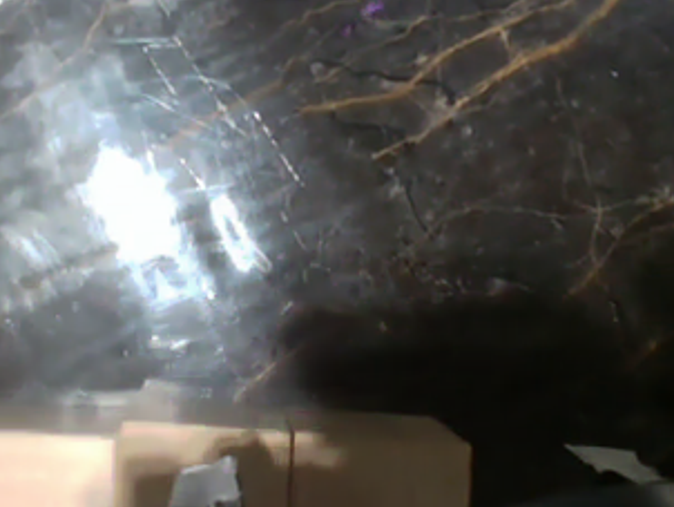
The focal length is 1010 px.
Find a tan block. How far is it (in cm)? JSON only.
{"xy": [380, 472], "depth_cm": 27.9}
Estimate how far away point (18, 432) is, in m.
0.281
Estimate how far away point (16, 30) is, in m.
0.331
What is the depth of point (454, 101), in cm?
33.1
